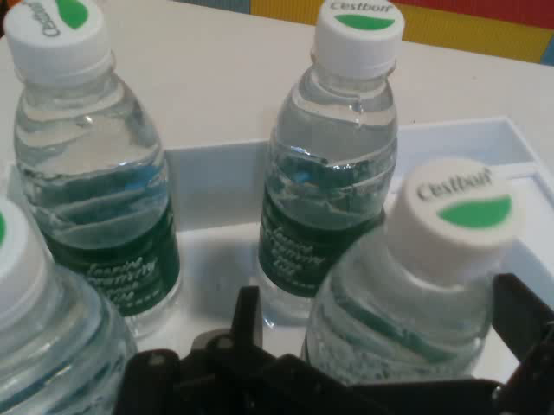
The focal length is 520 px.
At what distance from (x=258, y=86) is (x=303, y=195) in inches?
10.07

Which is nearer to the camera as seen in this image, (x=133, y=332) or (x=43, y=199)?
(x=43, y=199)

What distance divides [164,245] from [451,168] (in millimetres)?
157

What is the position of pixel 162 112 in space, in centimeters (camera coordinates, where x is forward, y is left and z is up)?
(43.0, 9.4, 7.7)

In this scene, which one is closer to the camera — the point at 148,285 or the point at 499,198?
the point at 499,198

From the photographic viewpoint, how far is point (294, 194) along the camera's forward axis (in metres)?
0.235

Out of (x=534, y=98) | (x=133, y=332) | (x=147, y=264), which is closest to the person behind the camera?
(x=147, y=264)

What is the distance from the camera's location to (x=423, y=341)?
15.7 centimetres

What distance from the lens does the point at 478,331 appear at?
0.159 metres

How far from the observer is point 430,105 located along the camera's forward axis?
1.546ft

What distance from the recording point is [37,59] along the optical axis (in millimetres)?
169

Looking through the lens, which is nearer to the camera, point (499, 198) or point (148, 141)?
point (499, 198)

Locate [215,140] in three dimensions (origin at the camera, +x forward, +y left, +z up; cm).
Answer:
(41.5, 4.9, 5.3)

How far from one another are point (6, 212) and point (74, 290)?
0.033 m

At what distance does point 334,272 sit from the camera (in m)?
0.182

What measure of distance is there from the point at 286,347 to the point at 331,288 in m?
0.136

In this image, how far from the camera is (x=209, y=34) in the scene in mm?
511

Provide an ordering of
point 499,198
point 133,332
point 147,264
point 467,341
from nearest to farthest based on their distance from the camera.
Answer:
point 499,198 → point 467,341 → point 147,264 → point 133,332

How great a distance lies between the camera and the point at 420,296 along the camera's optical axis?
14.8cm

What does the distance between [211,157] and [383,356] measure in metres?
0.183

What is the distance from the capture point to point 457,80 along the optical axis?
50.0 centimetres

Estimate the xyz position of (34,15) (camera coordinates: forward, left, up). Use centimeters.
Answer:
(17.2, 7.9, 6.2)

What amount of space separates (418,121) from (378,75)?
0.271m
